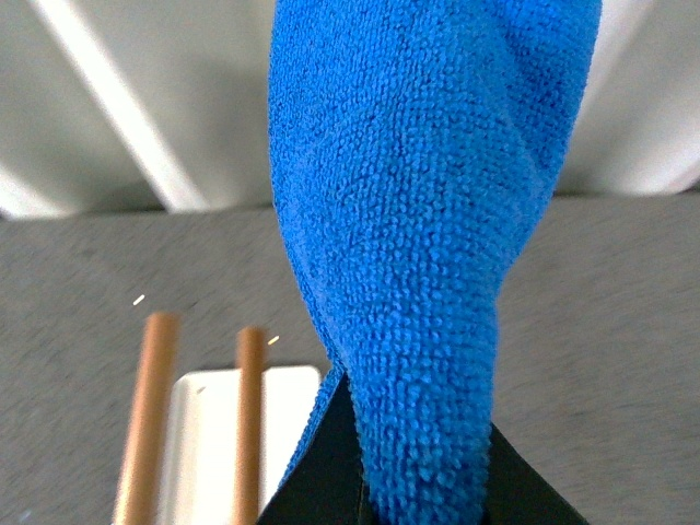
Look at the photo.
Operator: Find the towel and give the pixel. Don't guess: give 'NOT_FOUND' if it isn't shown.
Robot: (x=427, y=218)
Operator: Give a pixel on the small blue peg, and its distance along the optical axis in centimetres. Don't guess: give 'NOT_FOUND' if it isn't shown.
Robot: NOT_FOUND
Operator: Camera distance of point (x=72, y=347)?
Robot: 36.4 centimeters
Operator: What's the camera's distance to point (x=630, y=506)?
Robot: 30.7 centimeters
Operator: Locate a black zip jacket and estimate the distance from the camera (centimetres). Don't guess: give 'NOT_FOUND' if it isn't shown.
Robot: NOT_FOUND
